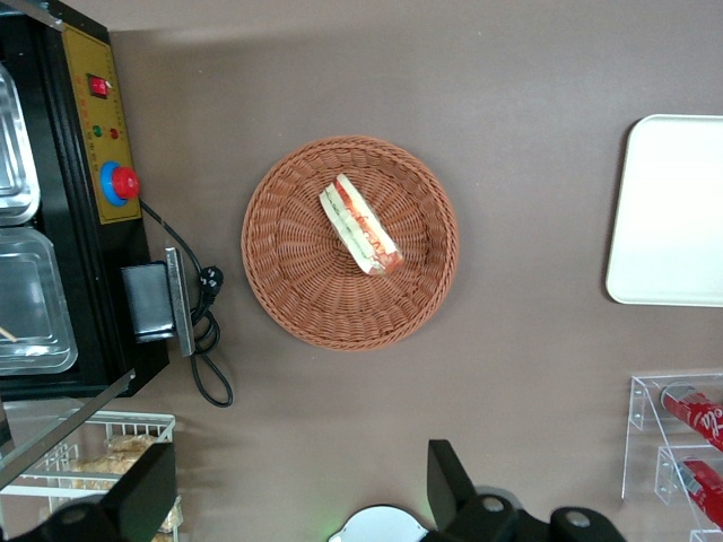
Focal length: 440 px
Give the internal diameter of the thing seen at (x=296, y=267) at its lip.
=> approximately 0.271 metres
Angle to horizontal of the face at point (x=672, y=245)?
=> approximately 0°
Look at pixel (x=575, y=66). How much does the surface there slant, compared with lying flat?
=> approximately 0°
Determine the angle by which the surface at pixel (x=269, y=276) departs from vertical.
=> approximately 42°
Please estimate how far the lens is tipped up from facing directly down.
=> approximately 11°
